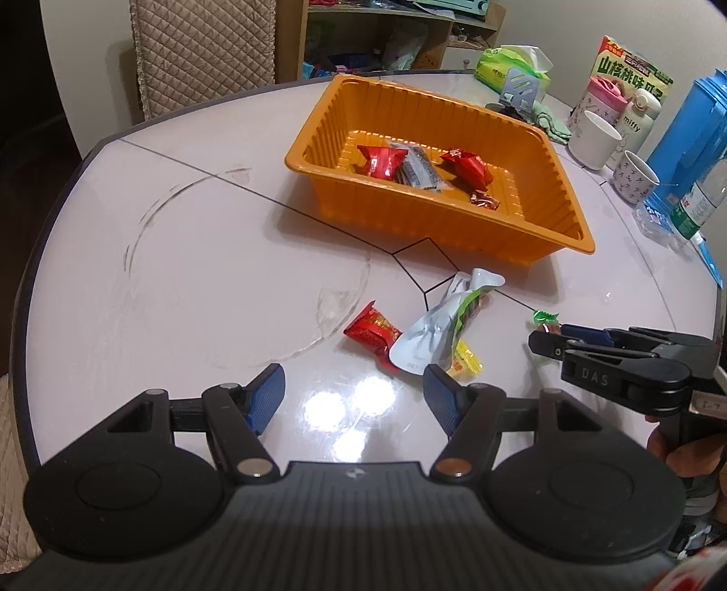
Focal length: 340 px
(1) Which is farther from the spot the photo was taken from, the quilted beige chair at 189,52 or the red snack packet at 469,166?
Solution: the quilted beige chair
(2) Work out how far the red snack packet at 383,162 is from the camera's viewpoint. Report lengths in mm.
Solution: 306mm
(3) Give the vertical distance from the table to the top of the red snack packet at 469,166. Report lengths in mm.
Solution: 37mm
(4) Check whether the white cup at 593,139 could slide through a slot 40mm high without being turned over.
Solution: no
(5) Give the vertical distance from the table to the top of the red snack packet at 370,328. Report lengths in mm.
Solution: 22mm
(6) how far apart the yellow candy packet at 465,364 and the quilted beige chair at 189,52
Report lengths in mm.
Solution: 1035mm
